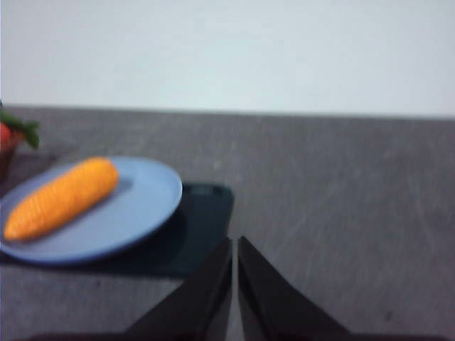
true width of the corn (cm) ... 4.6
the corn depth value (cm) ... 33.8
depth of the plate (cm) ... 38.6
